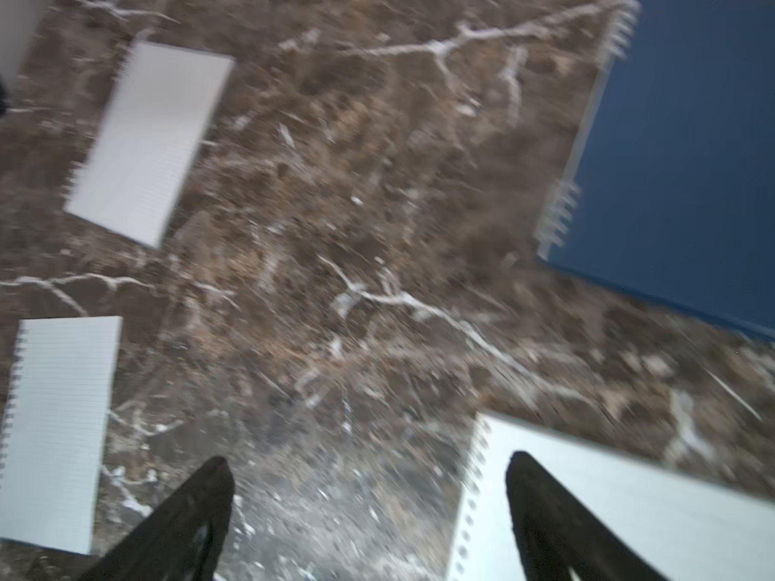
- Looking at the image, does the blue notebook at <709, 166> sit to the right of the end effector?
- yes
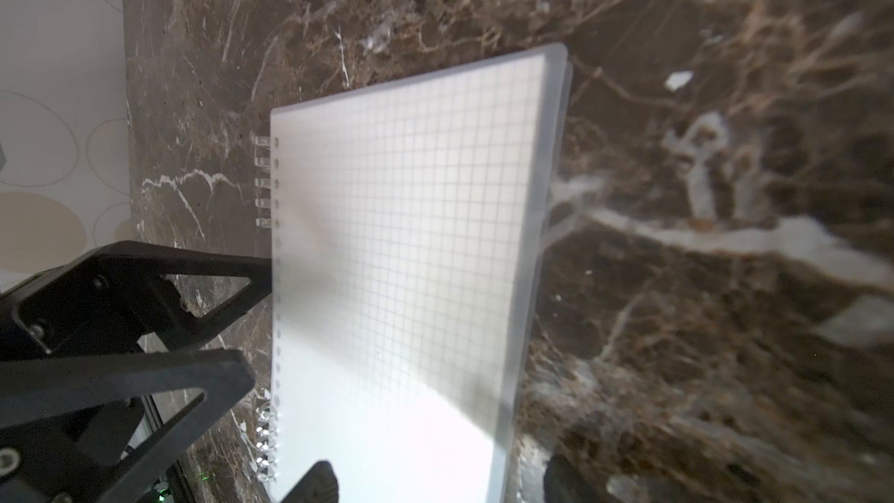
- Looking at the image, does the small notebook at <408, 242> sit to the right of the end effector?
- no
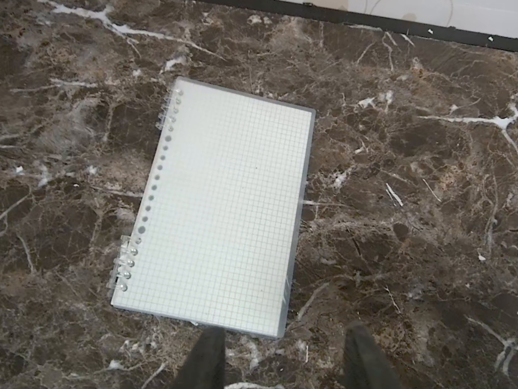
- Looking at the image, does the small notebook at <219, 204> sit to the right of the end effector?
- no
